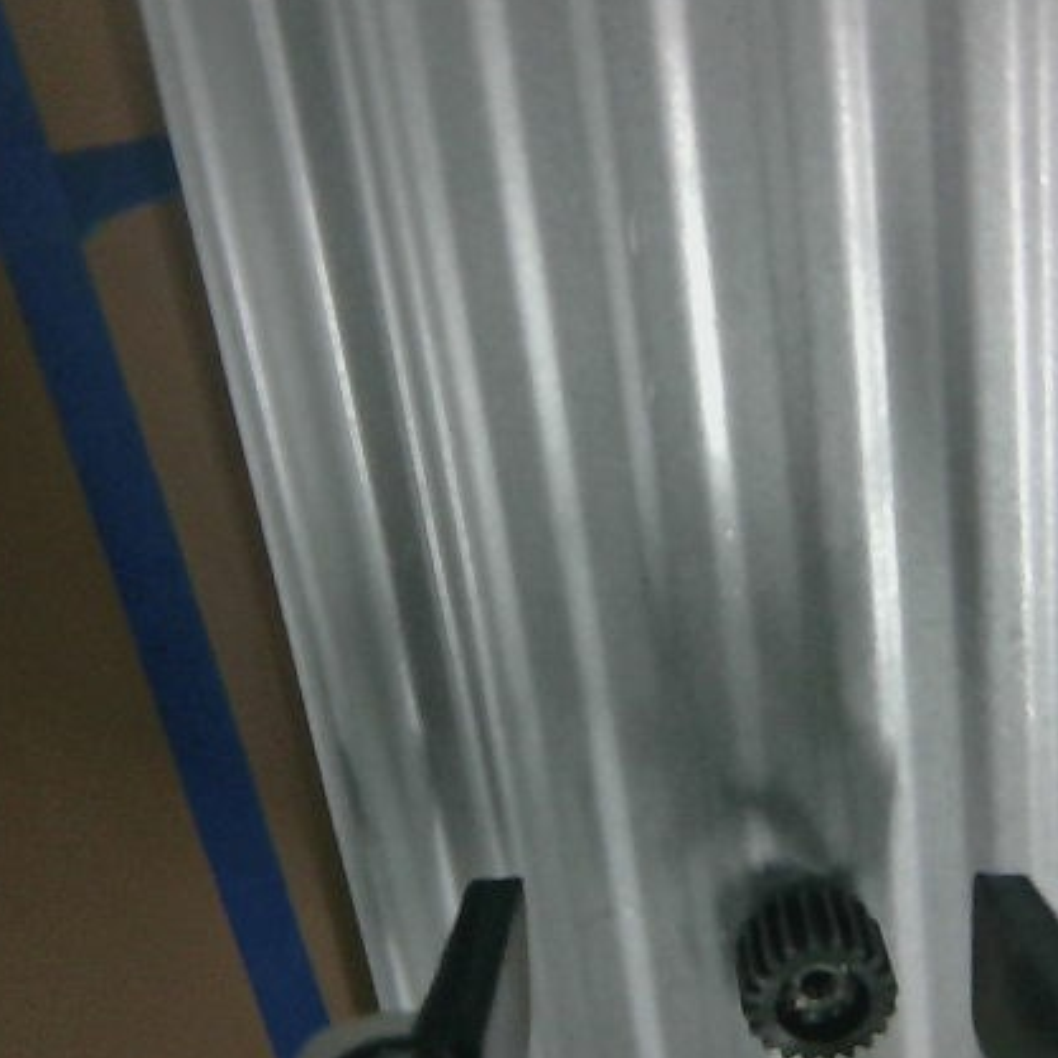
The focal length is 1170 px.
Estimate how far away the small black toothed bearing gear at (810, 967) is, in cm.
15.4
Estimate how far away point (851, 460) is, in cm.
14.7
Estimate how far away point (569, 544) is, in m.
0.150
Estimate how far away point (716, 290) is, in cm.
14.1
